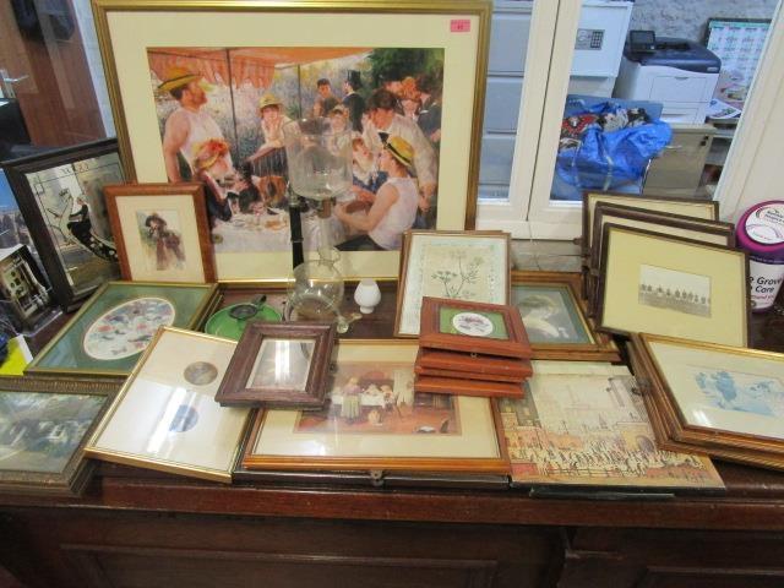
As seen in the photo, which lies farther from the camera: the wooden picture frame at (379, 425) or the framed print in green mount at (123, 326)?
Of the wooden picture frame at (379, 425) and the framed print in green mount at (123, 326), the more distant from the viewpoint is the framed print in green mount.
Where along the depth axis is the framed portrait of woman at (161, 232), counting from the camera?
In this image, the depth of the framed portrait of woman at (161, 232) is roughly 171 cm.
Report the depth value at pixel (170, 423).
Pixel (170, 423) appears at a camera distance of 137 cm.
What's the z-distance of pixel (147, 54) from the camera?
Looking through the camera, pixel (147, 54) is about 156 cm away.
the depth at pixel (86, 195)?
The camera sees pixel (86, 195) at a depth of 168 cm.
